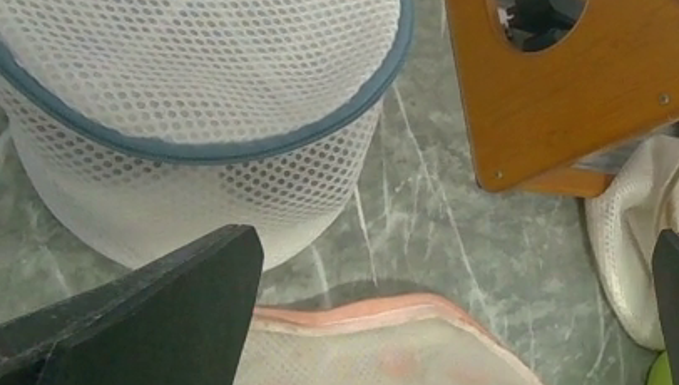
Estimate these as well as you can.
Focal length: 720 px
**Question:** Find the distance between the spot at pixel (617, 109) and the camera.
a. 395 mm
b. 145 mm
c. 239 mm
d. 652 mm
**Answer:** a.

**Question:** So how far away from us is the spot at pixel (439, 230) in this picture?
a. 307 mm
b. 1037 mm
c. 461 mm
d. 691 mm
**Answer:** c.

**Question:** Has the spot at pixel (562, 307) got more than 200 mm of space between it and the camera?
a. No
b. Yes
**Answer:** b.

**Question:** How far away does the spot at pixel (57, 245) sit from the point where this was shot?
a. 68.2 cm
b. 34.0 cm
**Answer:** b.

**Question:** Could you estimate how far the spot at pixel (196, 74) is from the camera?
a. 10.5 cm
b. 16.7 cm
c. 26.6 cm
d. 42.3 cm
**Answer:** c.

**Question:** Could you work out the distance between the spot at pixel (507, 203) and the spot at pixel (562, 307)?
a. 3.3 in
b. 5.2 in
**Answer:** a.

